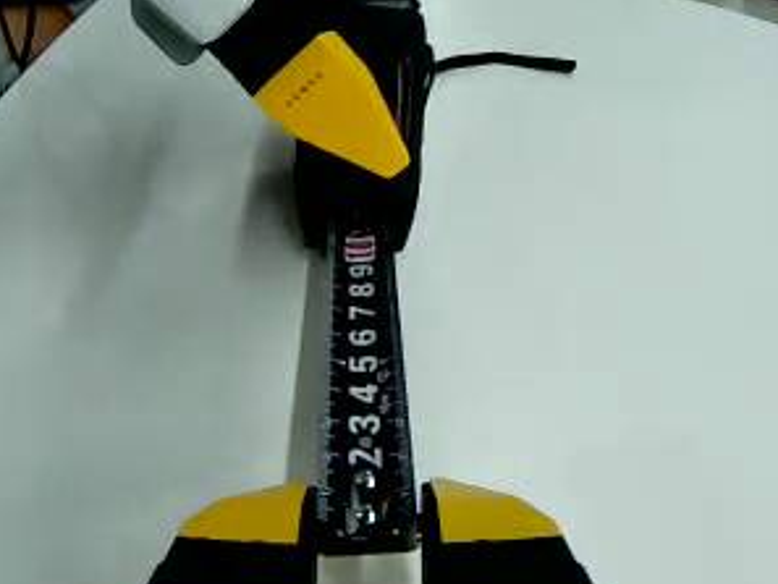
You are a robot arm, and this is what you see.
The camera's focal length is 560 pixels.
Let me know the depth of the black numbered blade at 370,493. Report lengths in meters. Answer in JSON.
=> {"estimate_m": 0.113}
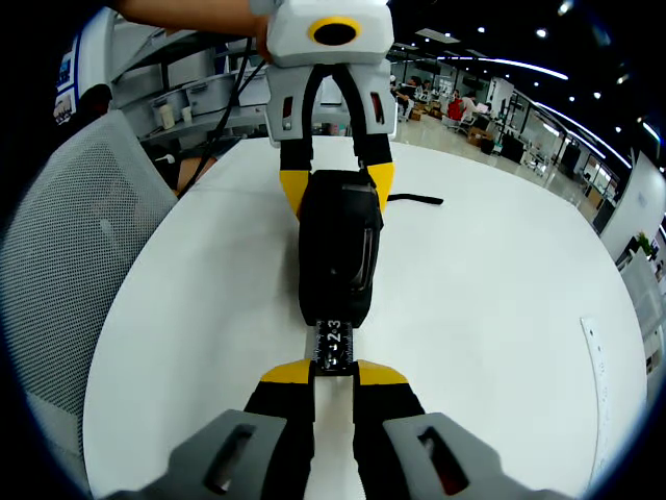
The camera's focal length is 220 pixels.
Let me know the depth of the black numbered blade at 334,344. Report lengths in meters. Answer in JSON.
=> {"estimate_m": 0.122}
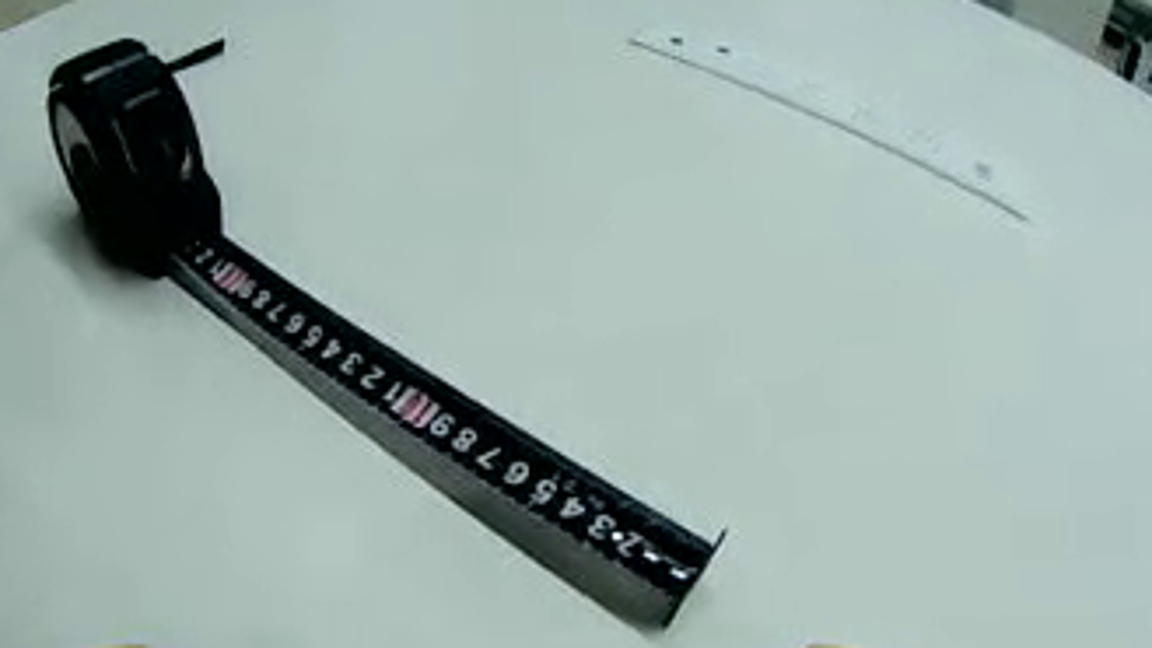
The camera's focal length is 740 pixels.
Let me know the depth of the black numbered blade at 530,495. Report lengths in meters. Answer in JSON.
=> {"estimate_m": 0.208}
